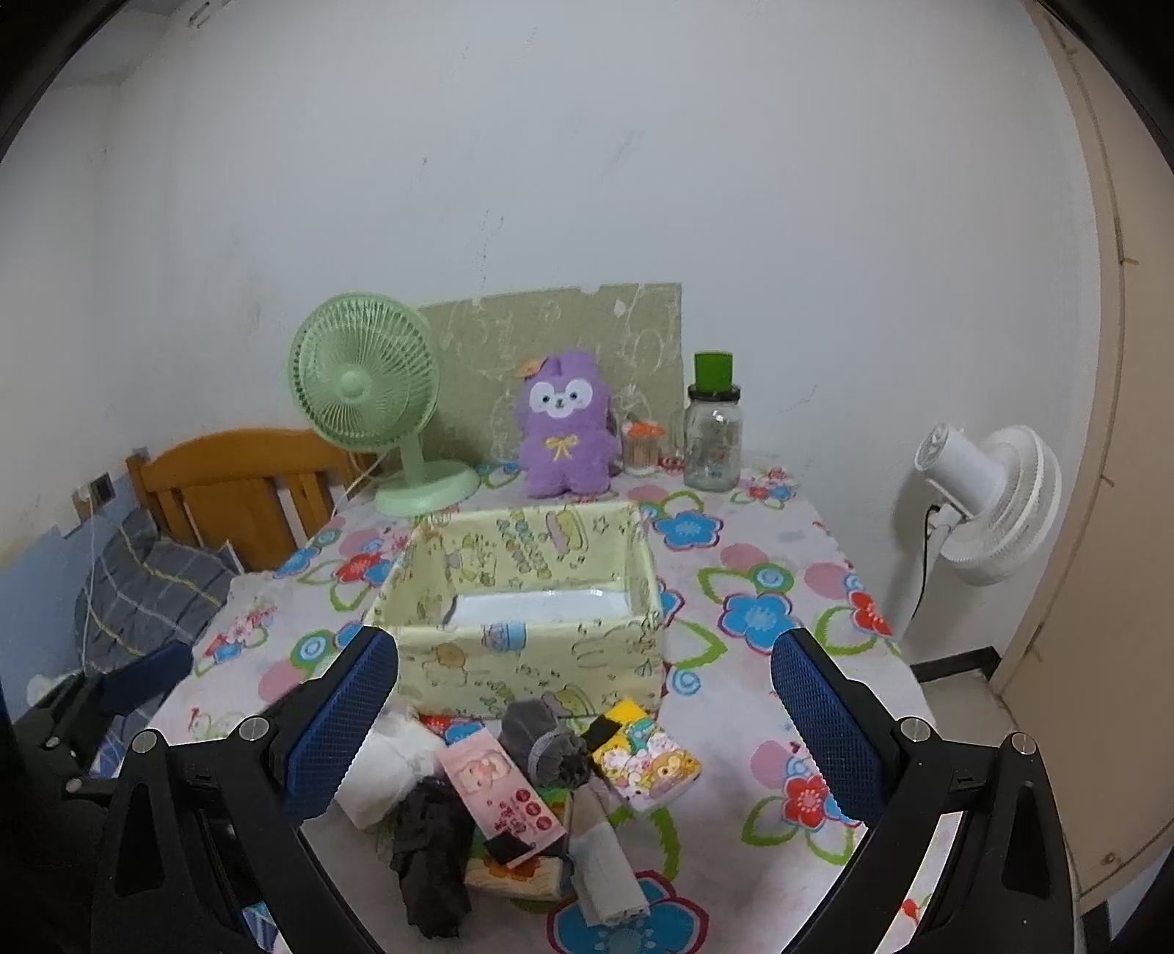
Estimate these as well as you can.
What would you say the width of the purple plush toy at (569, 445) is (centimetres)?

12.6 centimetres

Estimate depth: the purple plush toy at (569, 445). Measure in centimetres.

61.3 centimetres

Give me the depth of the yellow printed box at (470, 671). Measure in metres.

0.277 metres

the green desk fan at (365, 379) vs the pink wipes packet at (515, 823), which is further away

The green desk fan

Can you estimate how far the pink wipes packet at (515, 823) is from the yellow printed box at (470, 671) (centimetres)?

10.6 centimetres

